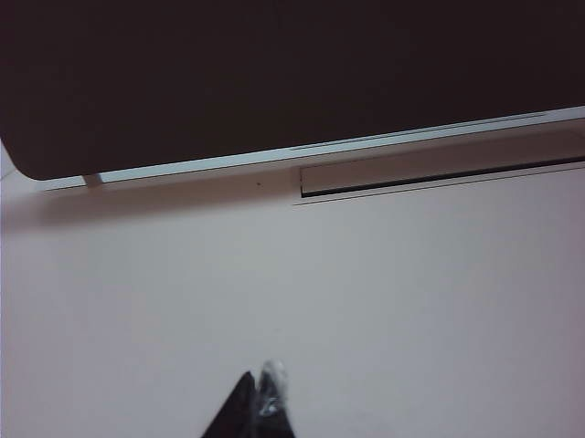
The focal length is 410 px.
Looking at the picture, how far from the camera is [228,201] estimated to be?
20.89 inches

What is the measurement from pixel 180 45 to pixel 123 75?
86 mm

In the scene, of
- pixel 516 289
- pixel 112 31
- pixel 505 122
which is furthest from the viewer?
pixel 505 122

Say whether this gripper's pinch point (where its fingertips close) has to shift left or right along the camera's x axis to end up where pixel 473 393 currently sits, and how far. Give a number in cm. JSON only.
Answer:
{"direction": "right", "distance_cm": 11.7}

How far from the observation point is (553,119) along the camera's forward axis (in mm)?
607

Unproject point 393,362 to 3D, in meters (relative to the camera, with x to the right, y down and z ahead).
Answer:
(0.065, 0.099, 0.285)

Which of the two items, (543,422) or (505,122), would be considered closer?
(543,422)

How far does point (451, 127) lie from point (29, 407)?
587mm

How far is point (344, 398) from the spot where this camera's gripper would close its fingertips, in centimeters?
19.2

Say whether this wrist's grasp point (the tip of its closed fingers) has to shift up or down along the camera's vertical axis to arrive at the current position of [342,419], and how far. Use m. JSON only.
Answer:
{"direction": "down", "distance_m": 0.086}

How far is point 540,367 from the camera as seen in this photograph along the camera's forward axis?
0.266 metres

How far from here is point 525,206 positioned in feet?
1.405

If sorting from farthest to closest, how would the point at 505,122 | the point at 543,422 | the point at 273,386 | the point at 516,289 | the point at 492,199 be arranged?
the point at 505,122
the point at 492,199
the point at 516,289
the point at 273,386
the point at 543,422

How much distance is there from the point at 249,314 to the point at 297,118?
1.052ft

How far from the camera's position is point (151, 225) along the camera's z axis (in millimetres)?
502

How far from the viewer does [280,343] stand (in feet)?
1.026

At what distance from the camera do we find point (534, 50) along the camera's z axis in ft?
1.738

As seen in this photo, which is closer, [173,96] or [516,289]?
[516,289]

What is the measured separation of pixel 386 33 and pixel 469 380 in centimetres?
42.0

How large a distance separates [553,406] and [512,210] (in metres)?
0.227

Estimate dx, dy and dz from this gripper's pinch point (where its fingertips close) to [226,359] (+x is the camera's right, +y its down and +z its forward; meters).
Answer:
(-0.044, 0.068, 0.211)

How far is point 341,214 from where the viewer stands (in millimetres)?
463

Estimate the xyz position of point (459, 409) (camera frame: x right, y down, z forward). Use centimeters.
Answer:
(9.7, 11.5, 25.0)

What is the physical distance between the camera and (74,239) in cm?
49.8

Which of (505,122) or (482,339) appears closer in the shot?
(482,339)

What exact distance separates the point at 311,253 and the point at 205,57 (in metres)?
0.301

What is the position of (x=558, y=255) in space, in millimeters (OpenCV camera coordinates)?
(222, 33, 356)
